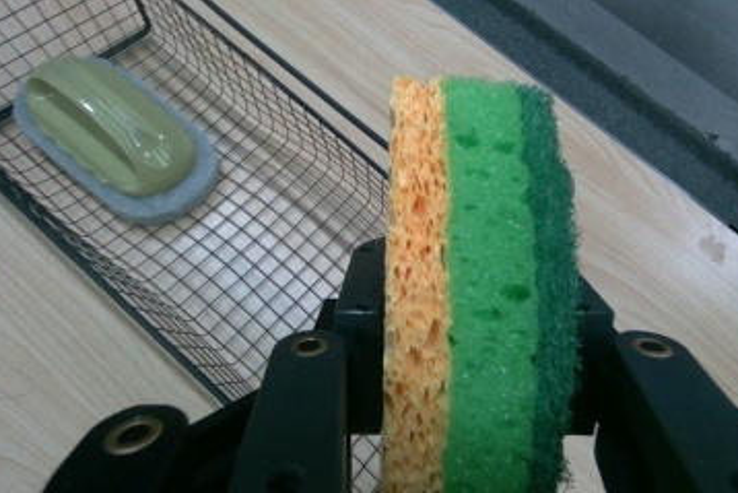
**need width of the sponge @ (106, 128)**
about 74 mm

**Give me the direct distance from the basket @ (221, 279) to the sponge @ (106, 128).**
about 113 mm

